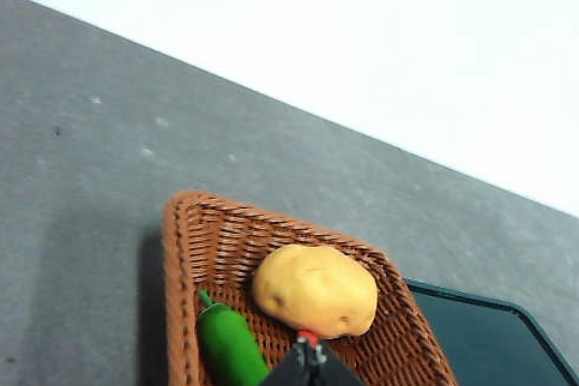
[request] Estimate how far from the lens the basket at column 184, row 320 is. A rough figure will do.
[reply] 28 centimetres
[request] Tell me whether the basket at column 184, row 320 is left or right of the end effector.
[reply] left
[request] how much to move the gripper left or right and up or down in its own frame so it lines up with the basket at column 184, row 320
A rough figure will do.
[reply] left: 7 centimetres / down: 6 centimetres
